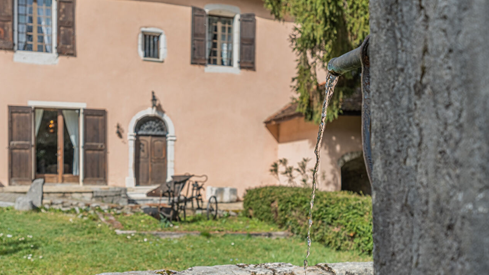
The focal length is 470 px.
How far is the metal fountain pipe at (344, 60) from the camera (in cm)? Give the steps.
Opposite edges: (328, 70), (360, 56)
Real span ≈ 11.8 cm
Apparent span = √((360 - 328)² + (70 - 56)²) = 35 px
Distance from the camera = focal length · real span / apparent span = 470 · 11.8 / 35 = 158.5 cm
